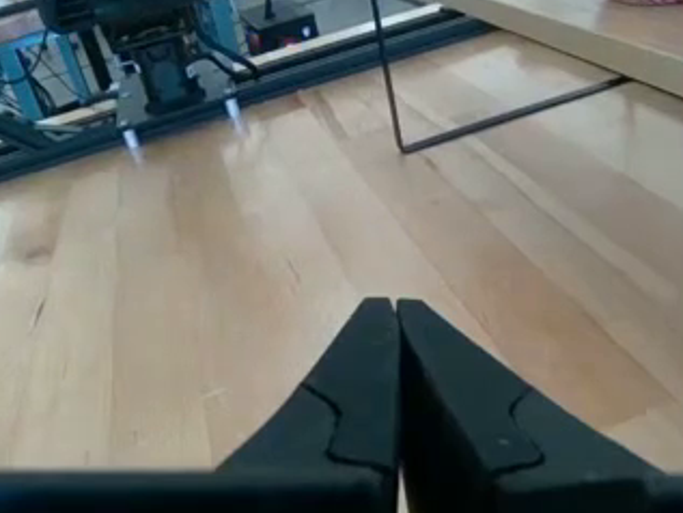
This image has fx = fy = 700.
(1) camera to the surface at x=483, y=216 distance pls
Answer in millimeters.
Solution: The camera is 437 mm from the surface at x=483, y=216.
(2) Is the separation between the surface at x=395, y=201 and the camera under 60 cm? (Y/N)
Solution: Y
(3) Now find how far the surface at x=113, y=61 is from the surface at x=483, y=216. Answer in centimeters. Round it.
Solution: 49 cm or so.
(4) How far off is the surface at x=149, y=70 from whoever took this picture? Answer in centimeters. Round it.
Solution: Roughly 70 cm from the viewpoint.
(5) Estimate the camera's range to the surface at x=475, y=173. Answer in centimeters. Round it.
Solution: Maybe 49 cm.
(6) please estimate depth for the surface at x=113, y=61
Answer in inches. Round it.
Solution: Roughly 29 in.
